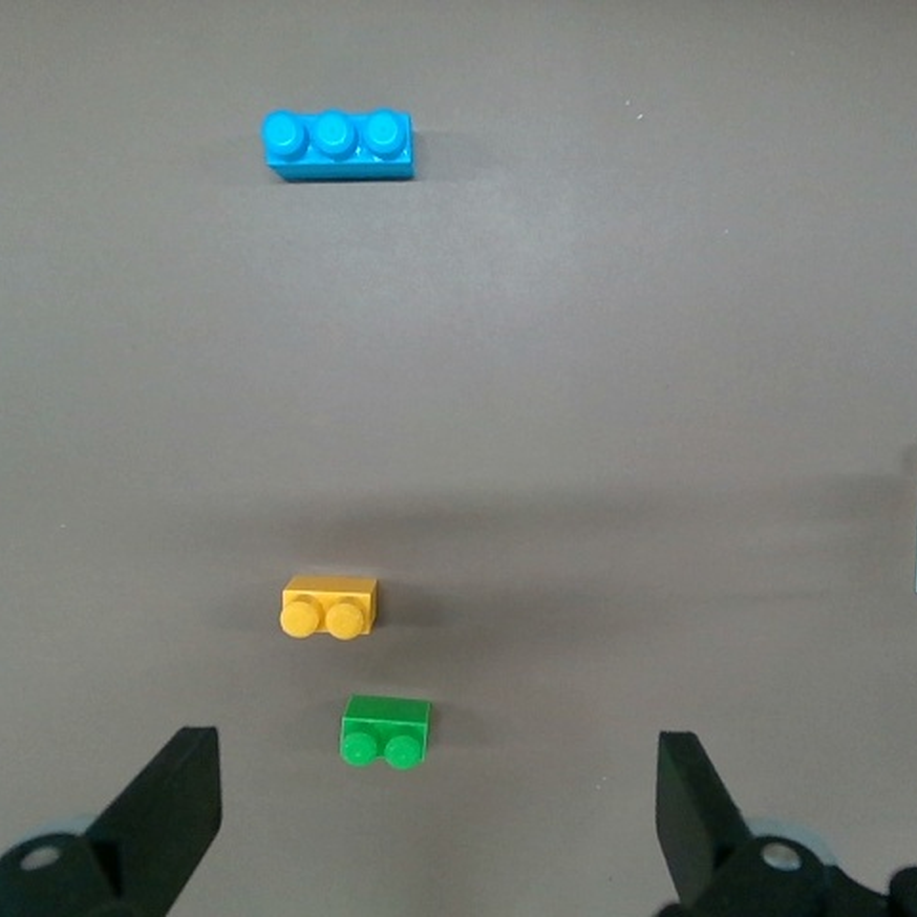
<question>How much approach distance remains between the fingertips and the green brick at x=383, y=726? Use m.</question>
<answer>0.362</answer>
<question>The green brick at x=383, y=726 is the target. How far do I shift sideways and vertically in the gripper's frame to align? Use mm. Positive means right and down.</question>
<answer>-68, 160</answer>
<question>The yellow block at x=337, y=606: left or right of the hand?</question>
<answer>left</answer>
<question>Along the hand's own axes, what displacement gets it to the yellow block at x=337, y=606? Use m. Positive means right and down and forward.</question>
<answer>-0.097, 0.066, 0.349</answer>
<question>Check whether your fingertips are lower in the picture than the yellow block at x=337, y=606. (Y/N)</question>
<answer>Y.</answer>
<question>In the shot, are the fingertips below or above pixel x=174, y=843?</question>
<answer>Above.</answer>
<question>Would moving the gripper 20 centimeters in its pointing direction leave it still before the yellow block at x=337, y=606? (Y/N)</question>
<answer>Y.</answer>
